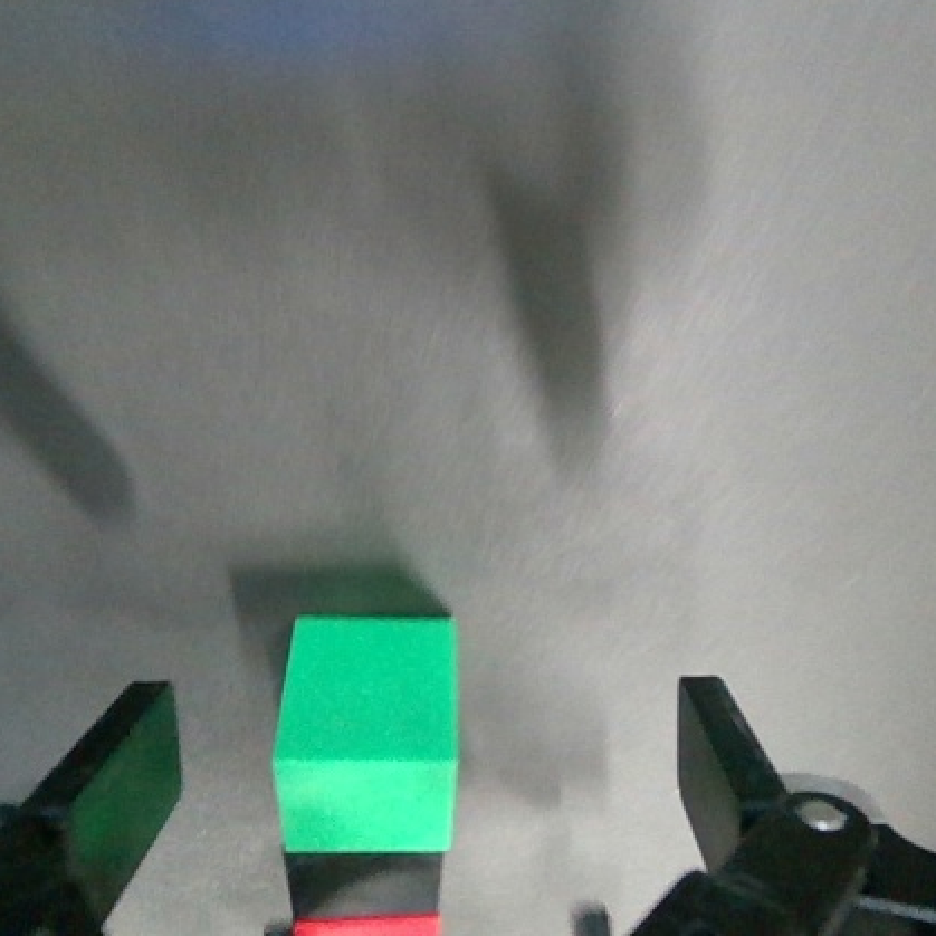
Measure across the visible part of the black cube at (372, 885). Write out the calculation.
Real span ≈ 3.2 cm
Edge pixels: (288, 884), (438, 886)
Span in pixels = √((438 - 288)² + (886 - 884)²) = 150 px
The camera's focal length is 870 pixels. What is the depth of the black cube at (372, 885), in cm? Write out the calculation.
Distance = focal length × real span / span in pixels = 870 × 3.2 / 150 = 18.6 cm
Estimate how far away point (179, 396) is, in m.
0.149
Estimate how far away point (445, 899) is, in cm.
27.2
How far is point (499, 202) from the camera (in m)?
0.132
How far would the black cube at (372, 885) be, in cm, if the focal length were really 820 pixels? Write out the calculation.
Distance = focal length × real span / span in pixels = 820 × 3.2 / 150 = 17.5 cm
